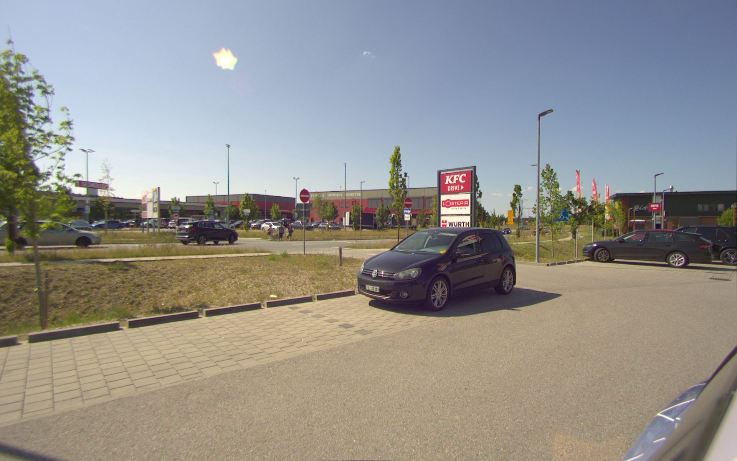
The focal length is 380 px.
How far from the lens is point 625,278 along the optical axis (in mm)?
11346

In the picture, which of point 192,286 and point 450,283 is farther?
point 192,286

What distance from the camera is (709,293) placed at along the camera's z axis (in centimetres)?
894

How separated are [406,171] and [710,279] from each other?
729 inches

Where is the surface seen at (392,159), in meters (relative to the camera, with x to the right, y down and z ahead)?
(2.09, -4.63, 27.47)

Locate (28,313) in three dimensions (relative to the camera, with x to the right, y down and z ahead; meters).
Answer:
(-8.51, 2.13, 9.69)

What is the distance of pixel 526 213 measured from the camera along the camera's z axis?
43.7 m

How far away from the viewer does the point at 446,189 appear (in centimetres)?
2119

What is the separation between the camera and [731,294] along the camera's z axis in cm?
881

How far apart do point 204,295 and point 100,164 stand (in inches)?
1184

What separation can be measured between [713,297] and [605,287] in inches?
80.9

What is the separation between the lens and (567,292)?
8.71 metres

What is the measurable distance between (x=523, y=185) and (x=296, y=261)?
1404 inches

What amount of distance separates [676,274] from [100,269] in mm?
18488

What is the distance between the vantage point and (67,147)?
8608 millimetres

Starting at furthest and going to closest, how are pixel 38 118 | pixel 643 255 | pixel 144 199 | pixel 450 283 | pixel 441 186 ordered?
pixel 144 199 > pixel 441 186 > pixel 643 255 > pixel 38 118 > pixel 450 283

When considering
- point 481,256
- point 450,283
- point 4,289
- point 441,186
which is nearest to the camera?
point 450,283

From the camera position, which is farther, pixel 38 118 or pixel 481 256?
pixel 38 118

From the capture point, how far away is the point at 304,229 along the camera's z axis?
2098 inches

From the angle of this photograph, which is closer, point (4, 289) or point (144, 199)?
point (4, 289)

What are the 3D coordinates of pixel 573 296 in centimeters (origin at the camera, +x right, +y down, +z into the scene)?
(460, 147, 835)

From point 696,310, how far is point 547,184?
2074 centimetres

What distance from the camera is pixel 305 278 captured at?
10.5 m
